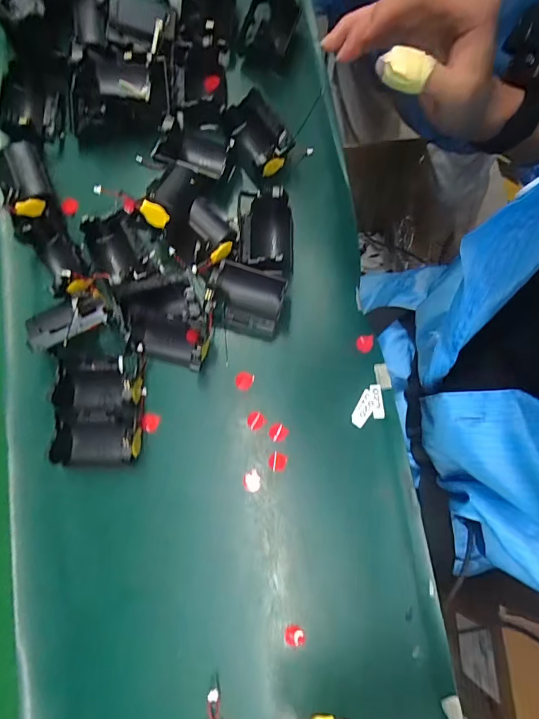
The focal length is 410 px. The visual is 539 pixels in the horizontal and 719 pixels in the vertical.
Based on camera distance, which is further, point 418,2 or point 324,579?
point 324,579

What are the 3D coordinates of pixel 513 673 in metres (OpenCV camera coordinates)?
(0.277, 0.356, 0.466)

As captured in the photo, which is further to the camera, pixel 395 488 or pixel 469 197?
pixel 469 197

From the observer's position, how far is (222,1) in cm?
47.7

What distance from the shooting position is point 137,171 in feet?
1.45

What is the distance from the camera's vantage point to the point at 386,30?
298 mm

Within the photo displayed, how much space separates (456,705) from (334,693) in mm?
102

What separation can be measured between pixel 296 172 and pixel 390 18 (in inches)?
6.19

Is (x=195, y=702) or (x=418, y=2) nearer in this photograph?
(x=418, y=2)

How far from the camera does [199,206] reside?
1.265 feet

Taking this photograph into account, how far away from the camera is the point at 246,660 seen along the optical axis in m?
0.36

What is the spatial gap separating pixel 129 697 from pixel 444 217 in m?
0.79

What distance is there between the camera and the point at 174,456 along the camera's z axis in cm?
38.3

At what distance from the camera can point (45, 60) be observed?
1.390ft

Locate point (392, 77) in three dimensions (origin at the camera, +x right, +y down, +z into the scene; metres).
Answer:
(0.088, -0.201, 0.294)

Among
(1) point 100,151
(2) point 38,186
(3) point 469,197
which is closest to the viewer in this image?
(2) point 38,186

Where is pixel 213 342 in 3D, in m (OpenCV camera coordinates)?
(-0.053, -0.016, 0.393)

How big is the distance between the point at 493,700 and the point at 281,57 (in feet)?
2.58

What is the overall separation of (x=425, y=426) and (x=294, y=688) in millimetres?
255

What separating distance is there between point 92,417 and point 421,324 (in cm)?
33.3

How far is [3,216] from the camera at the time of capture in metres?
0.40

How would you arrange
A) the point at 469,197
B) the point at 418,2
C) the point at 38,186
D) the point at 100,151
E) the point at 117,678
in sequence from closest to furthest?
1. the point at 418,2
2. the point at 117,678
3. the point at 38,186
4. the point at 100,151
5. the point at 469,197

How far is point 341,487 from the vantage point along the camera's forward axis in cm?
37.2
